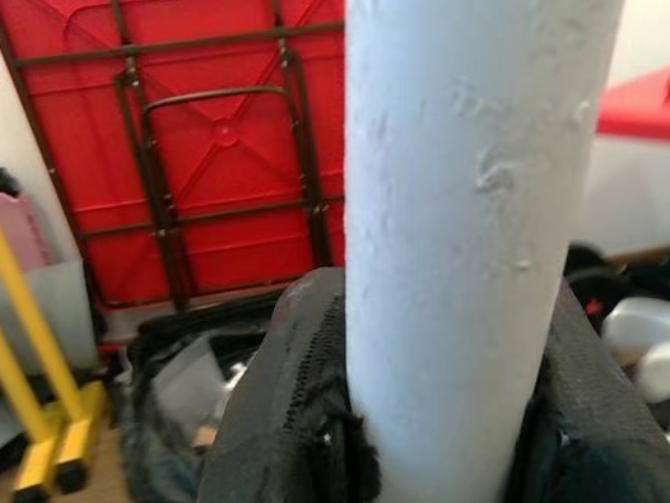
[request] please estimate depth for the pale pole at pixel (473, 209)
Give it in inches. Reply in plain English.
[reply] The range from the camera to the pale pole at pixel (473, 209) is 2.4 in.
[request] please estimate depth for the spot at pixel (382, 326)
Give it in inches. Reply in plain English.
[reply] The range from the camera to the spot at pixel (382, 326) is 2.4 in.
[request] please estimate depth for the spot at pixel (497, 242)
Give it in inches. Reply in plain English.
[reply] The range from the camera to the spot at pixel (497, 242) is 2.4 in.
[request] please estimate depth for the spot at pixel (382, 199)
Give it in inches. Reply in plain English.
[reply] The range from the camera to the spot at pixel (382, 199) is 2.5 in.
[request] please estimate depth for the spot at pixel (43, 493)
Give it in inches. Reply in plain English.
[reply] The range from the camera to the spot at pixel (43, 493) is 41.5 in.
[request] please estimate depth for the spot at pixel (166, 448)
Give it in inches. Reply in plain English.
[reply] The range from the camera to the spot at pixel (166, 448) is 33.8 in.
